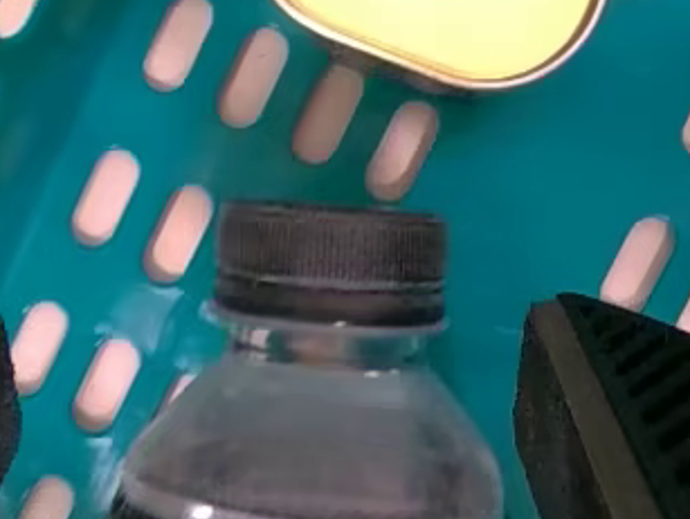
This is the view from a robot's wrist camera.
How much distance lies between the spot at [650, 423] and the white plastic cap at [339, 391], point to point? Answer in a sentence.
I can't tell, because I don't see any white plastic cap.
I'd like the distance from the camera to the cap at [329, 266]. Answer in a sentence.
The camera is 5.2 in from the cap at [329, 266].
